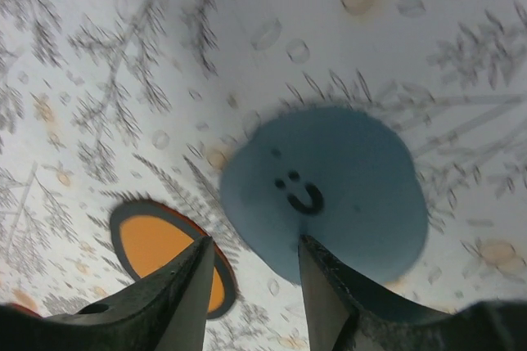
Relative to the jaws, the side-to-side position of the grey-blue coaster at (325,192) is 3 cm right.
